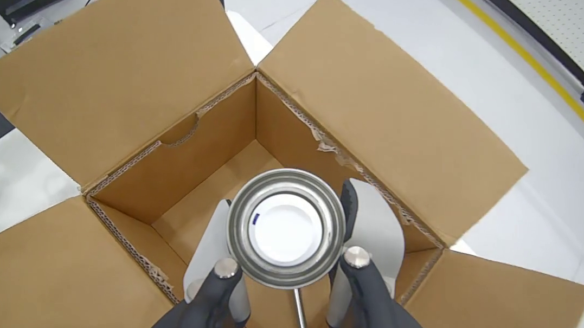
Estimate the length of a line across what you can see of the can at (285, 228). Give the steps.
True size ≈ 4.3 cm
Endpoints: (227, 228), (345, 228)
Size in the image = 345 - 227 = 118 px
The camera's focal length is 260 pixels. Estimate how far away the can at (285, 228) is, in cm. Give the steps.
Distance = focal length × true size / size in the image = 260 × 4.3 / 118 = 9.5 cm
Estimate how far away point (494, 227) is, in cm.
121.5
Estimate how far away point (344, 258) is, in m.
0.08
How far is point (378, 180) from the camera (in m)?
0.29
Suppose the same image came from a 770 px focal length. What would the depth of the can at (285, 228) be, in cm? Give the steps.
Distance = focal length × true size / size in the image = 770 × 4.3 / 118 = 28.1 cm
